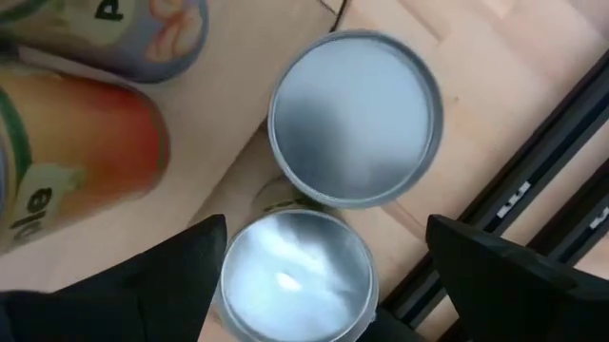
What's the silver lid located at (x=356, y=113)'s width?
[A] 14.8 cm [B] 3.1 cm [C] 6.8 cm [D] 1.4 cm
[C] 6.8 cm
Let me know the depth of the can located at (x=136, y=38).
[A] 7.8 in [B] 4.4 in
[B] 4.4 in
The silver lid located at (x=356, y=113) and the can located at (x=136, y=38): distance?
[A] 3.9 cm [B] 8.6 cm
[B] 8.6 cm
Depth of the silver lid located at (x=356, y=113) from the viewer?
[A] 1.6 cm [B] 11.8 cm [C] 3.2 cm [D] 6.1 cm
[B] 11.8 cm
